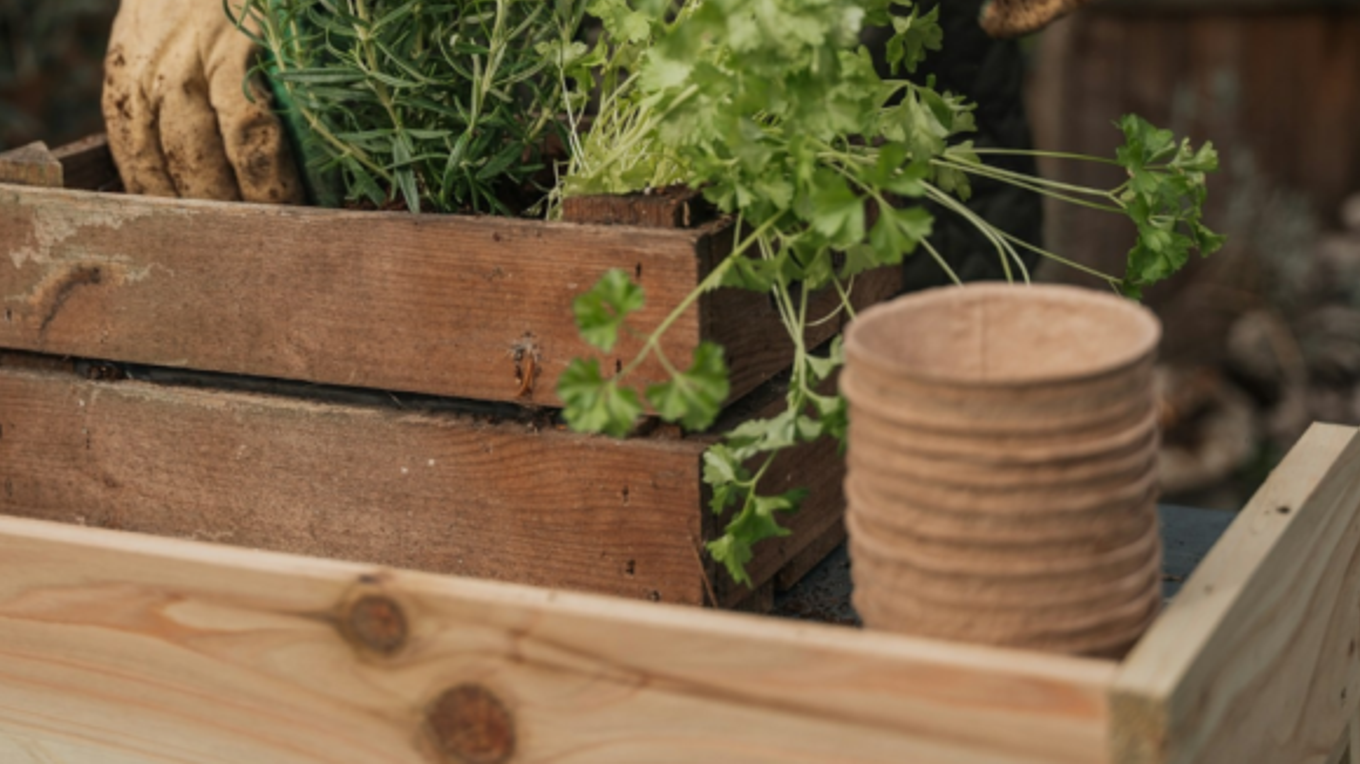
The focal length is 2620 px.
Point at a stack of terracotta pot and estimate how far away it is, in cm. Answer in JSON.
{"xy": [1007, 469], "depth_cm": 87.5}
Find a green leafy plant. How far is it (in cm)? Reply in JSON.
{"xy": [798, 125], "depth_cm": 97.0}
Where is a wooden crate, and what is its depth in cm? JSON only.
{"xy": [357, 383], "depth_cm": 110.3}
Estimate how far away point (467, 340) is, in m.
1.074
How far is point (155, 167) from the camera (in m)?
1.193
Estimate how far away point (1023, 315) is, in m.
0.929
